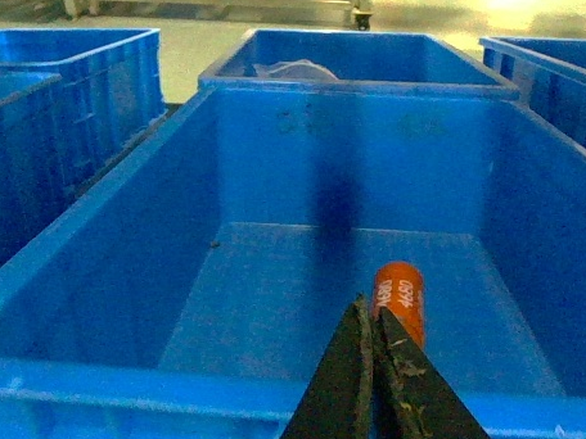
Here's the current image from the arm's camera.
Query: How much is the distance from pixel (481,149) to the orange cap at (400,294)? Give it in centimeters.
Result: 21.3 cm
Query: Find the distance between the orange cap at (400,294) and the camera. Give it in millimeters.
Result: 405 mm
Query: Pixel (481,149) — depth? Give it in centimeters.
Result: 52.9 cm
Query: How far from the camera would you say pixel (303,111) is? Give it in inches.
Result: 20.8 in
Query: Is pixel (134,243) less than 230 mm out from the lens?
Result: nope
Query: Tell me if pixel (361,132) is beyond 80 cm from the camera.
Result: nope
